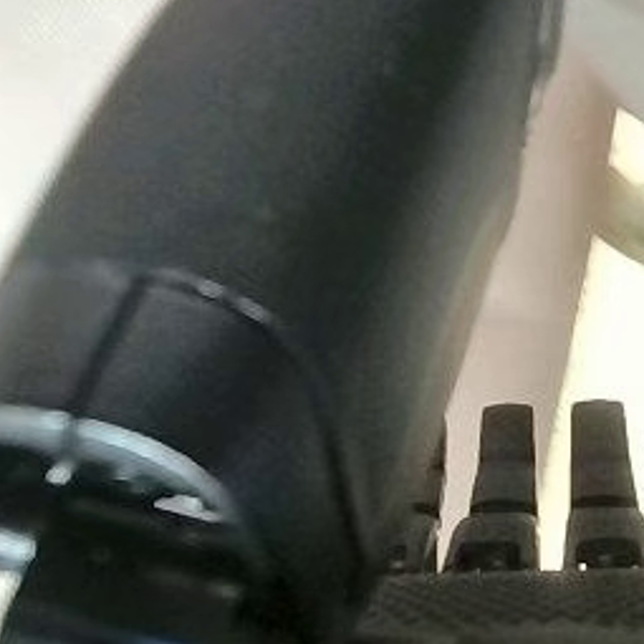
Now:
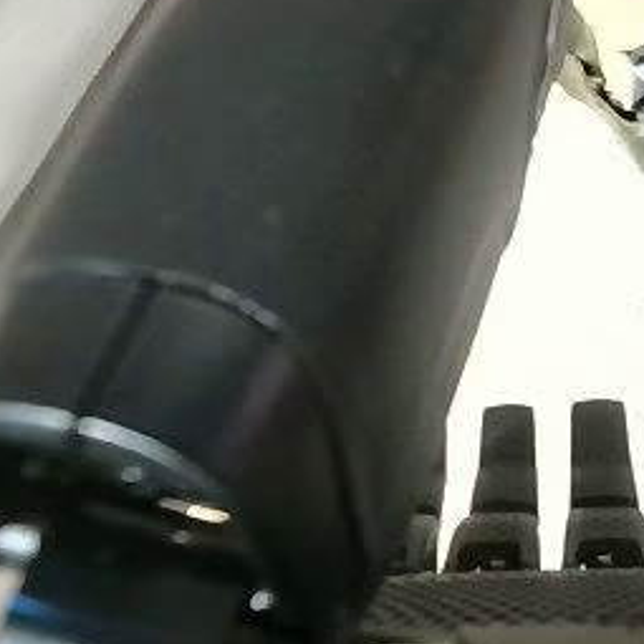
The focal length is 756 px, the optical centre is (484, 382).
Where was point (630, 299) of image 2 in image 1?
out of view
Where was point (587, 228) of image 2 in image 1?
out of view
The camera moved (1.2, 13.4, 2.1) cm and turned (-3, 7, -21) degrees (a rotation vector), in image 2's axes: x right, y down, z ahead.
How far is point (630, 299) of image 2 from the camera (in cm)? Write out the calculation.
In image 1: out of view, so can't triangulate
Depth by eye ≈ 59.8 cm
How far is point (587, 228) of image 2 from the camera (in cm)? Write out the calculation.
In image 1: out of view, so can't triangulate
Depth by eye ≈ 60.7 cm
